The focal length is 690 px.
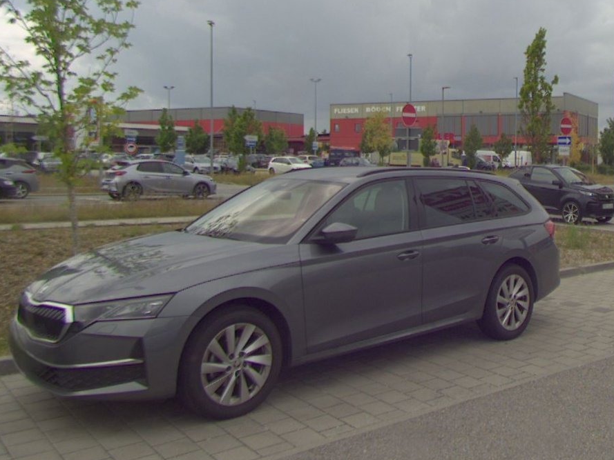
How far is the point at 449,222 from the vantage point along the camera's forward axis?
5342 mm

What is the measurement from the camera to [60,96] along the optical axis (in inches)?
393

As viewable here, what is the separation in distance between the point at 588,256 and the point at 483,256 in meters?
5.88

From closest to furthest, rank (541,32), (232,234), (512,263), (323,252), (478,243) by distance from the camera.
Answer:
(323,252)
(232,234)
(478,243)
(512,263)
(541,32)

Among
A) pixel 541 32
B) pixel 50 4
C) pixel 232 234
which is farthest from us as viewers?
pixel 541 32

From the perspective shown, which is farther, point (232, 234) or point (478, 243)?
point (478, 243)

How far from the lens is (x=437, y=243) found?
5.22 meters

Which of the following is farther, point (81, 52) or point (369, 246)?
point (81, 52)

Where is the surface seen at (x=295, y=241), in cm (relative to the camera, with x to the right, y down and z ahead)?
(-6, 7, 460)

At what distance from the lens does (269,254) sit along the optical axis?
442 centimetres

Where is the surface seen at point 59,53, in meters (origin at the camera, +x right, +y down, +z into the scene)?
(-3.18, -2.24, 9.53)

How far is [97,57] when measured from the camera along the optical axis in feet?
32.8

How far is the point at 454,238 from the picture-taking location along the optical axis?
529cm

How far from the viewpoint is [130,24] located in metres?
9.95

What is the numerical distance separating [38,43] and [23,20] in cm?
38

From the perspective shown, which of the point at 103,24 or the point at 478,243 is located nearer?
the point at 478,243

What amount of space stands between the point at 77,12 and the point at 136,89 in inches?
48.9

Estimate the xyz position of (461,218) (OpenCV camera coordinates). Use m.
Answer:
(1.27, -0.09, 5.51)

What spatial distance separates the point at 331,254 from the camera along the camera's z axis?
4634 mm

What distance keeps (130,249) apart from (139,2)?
6225 millimetres

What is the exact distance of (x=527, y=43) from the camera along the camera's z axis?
27298mm

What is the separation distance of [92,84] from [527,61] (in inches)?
860

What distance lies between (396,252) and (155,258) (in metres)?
1.64
